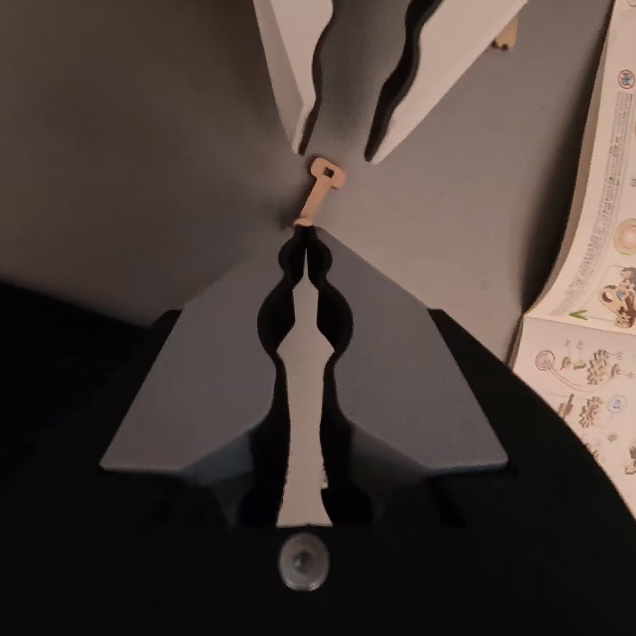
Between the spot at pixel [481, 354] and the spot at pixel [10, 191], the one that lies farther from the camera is the spot at pixel [10, 191].
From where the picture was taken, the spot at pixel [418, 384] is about 8.0cm away.
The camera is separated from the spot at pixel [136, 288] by 17.2cm.
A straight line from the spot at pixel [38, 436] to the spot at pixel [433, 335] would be 15.4cm long.
